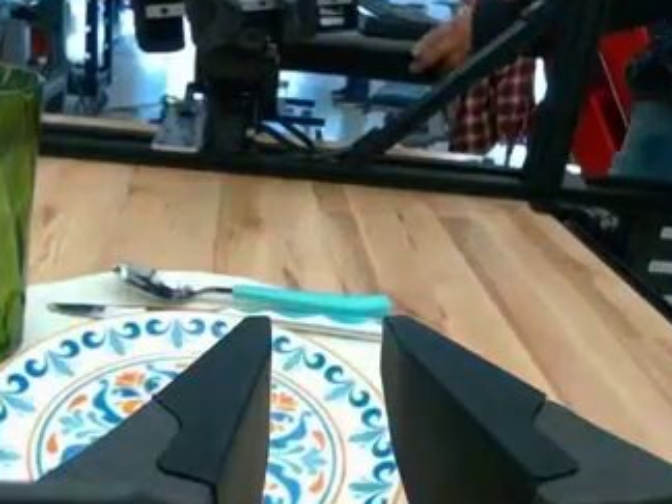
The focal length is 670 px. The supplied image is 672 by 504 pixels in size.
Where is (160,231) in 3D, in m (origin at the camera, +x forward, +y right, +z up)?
(0.569, -0.152, 0.018)

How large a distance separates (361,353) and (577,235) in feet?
1.187

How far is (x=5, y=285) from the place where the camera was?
35.7 centimetres

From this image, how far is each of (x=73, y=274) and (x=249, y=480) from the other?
1.445 ft

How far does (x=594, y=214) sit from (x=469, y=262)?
0.813ft

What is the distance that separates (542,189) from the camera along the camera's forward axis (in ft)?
2.512

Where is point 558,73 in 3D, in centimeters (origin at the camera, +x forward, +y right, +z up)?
(72.1, 23.1, 18.7)

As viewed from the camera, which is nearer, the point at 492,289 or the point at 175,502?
the point at 175,502

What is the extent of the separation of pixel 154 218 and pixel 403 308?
0.785 feet

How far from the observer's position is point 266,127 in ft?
2.488

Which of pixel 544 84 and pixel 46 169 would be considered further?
pixel 544 84

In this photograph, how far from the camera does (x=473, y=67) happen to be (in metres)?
0.743

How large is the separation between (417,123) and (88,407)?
52.0 cm

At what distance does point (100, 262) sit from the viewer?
50.0cm

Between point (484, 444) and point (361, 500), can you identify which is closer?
point (484, 444)

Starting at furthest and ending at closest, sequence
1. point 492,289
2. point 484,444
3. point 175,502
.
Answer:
point 492,289 → point 484,444 → point 175,502

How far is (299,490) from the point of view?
308mm

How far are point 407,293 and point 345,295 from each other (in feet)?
0.170

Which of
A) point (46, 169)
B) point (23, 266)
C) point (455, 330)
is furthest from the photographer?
point (46, 169)

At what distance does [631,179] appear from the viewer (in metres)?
0.798

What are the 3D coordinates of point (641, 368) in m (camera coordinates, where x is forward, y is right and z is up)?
(0.475, 0.204, -0.078)

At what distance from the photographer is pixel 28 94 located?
1.077ft

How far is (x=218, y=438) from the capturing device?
0.065m
